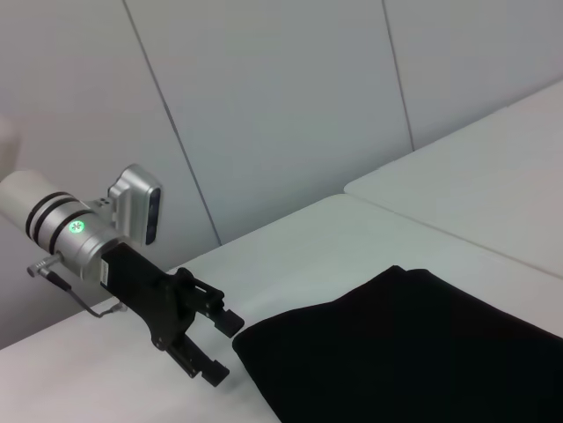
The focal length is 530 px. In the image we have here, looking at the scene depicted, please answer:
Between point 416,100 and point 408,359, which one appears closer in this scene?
point 408,359

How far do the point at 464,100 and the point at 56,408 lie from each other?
2.746ft

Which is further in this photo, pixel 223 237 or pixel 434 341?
pixel 223 237

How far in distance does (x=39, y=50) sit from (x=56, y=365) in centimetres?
42.4

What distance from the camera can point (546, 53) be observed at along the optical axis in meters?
1.035

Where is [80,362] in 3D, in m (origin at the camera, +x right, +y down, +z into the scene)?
(-0.254, 0.184, 0.664)

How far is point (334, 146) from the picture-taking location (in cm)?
94.6

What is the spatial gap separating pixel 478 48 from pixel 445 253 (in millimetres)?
524

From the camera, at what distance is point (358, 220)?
30.76 inches

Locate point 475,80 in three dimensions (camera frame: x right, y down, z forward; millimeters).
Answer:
(351, -247, 1002)

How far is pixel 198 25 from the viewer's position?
31.62 inches

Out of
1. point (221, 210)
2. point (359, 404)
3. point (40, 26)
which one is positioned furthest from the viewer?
point (221, 210)

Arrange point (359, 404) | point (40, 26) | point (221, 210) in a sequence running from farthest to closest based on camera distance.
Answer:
point (221, 210) > point (40, 26) > point (359, 404)

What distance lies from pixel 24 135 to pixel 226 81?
30.6cm

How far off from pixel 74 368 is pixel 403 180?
551mm

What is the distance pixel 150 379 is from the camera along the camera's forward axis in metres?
0.582

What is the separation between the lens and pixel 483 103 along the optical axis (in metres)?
1.025

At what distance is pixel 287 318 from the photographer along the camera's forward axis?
0.595 metres

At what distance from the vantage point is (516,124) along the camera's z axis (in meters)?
0.932

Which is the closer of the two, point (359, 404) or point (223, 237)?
point (359, 404)

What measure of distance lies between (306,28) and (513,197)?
1.360 feet

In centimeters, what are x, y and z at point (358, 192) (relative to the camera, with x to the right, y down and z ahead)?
(11.8, -3.4, 87.8)

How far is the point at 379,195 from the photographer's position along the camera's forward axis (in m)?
0.840
